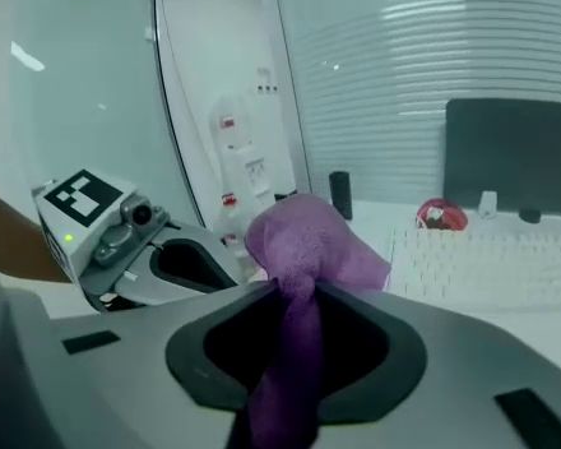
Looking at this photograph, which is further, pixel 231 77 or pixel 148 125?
pixel 231 77

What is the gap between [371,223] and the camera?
16.05 inches

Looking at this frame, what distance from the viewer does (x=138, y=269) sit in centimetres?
13.9

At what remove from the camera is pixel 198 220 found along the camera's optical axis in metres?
1.308

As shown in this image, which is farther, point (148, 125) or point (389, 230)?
point (148, 125)

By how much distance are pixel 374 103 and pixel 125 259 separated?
21.09 inches

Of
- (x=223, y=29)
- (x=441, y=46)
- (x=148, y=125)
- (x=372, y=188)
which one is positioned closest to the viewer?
(x=441, y=46)

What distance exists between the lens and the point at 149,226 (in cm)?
16.7

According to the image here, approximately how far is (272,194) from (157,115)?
3.779 ft

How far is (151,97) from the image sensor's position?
860 mm

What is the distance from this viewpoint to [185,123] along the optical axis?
1.289 meters

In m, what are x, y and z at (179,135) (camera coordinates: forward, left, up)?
(1.271, 0.781, 0.638)

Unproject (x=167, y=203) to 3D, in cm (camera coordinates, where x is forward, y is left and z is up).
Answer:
(113.5, 71.4, 11.2)

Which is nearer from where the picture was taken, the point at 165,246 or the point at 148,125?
the point at 165,246

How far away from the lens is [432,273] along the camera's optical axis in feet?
0.715

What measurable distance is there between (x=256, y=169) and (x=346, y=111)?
4.086ft

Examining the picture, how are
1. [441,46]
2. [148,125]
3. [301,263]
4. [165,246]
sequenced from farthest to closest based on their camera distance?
[148,125] > [441,46] > [165,246] > [301,263]

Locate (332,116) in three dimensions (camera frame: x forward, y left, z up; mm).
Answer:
(456, -140, 290)

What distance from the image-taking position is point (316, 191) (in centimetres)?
61.2

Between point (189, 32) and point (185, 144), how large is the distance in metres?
1.000

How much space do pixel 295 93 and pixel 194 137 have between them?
120.9 cm

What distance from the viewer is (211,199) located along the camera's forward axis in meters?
1.597

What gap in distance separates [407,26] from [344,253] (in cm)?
51.1
